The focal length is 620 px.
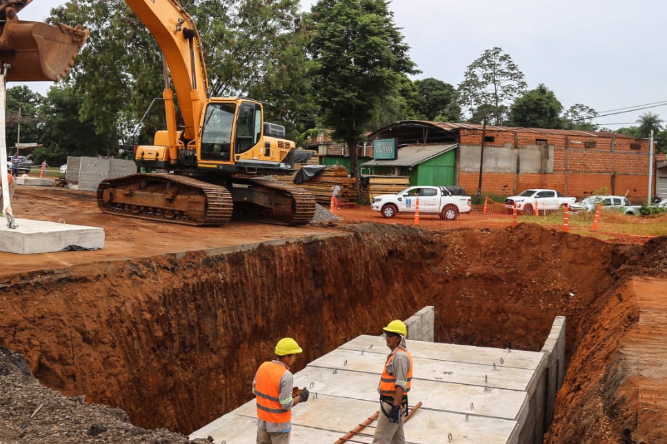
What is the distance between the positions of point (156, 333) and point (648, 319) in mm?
7080

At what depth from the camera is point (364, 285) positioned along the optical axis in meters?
15.8

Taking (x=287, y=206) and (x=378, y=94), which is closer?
(x=287, y=206)

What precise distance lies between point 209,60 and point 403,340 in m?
19.8

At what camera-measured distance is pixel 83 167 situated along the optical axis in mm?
23225

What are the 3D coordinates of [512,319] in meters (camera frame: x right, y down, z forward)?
(4.65, 2.50, 16.67)

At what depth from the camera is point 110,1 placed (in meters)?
23.5

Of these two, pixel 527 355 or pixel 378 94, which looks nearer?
pixel 527 355

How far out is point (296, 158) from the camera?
639 inches

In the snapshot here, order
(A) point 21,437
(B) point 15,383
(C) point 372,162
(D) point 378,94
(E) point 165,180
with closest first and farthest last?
(A) point 21,437
(B) point 15,383
(E) point 165,180
(D) point 378,94
(C) point 372,162

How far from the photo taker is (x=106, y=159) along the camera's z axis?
76.0ft

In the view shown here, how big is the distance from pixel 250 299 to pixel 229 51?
1560 cm

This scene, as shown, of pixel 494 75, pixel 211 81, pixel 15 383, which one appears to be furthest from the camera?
pixel 494 75

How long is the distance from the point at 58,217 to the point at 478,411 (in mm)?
10696

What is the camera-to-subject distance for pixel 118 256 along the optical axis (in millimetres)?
9370

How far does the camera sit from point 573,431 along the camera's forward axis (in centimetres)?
798

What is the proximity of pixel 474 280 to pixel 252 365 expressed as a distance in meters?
8.40

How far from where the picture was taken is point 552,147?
36942mm

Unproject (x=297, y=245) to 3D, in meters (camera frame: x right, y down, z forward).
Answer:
(-0.77, 0.47, 13.32)

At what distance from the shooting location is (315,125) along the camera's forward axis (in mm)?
35986

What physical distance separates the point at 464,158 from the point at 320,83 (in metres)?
9.11

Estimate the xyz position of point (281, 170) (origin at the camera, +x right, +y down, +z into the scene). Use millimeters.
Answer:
(-1327, -1313, 15641)

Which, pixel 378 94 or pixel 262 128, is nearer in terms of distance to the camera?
pixel 262 128
